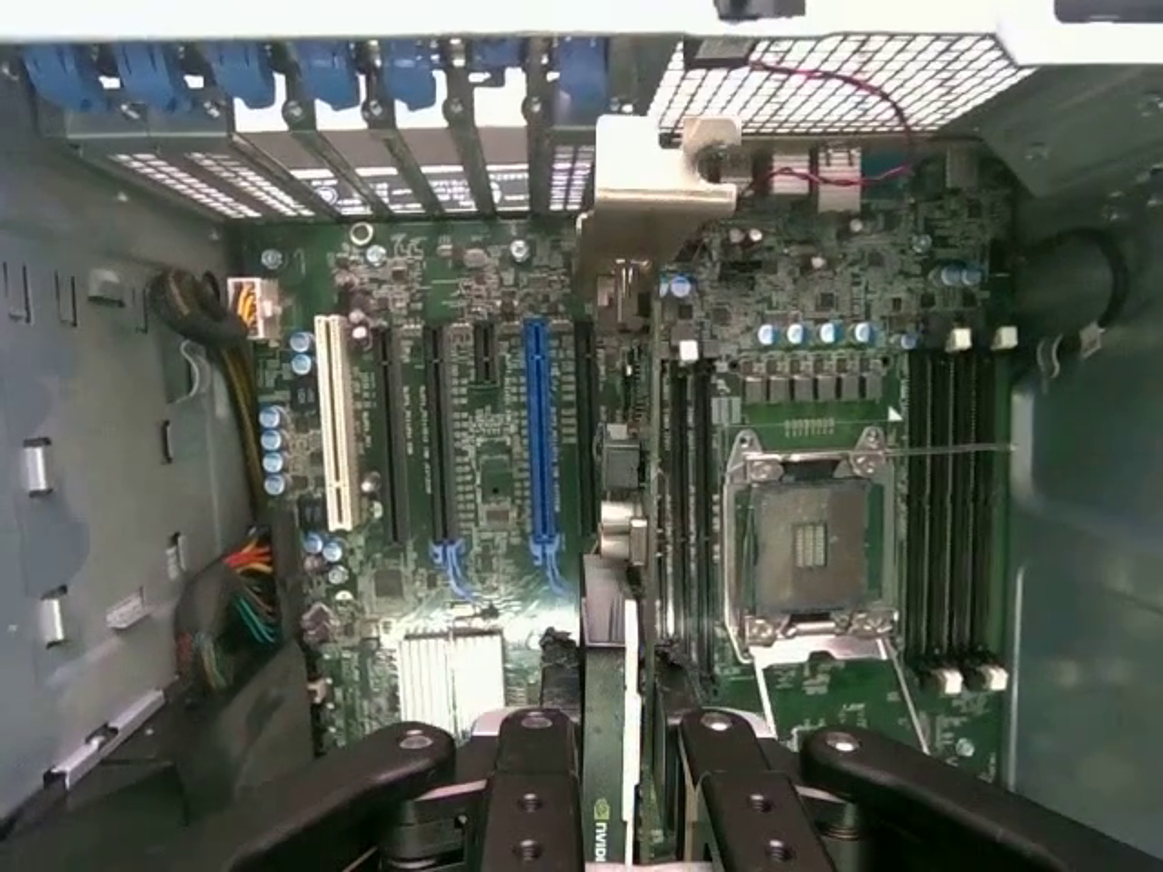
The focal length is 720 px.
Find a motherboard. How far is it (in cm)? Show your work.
Position in the image: (793, 386)
Opposite edges: (266, 485), (1003, 465)
Apparent size = sqrt((1003 - 266)^2 + (485 - 465)^2) = 737 px
Physical size ≈ 31.5 cm
Depth = focal length * physical size / apparent size = 720 * 31.5 / 737 = 30.8 cm
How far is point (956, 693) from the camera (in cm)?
32.2
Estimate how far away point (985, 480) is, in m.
0.31
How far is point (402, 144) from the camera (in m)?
0.20
